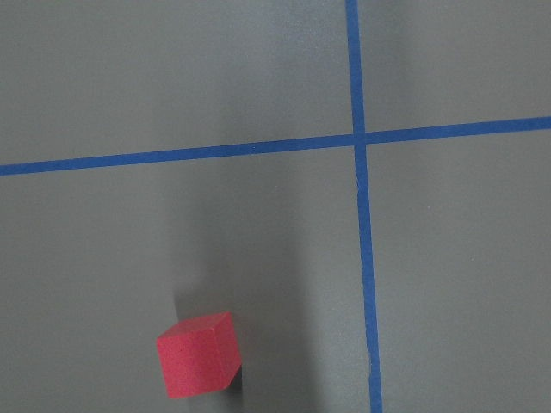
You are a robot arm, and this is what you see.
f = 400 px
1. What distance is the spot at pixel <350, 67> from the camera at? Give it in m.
That's 0.344 m.
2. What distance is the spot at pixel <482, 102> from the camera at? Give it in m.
That's 0.332 m.
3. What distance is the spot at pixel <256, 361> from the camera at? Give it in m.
That's 0.365 m.
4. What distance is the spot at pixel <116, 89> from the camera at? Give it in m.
That's 0.373 m.
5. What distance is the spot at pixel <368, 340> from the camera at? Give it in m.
That's 0.351 m.
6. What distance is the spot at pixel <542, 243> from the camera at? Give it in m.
That's 0.330 m.
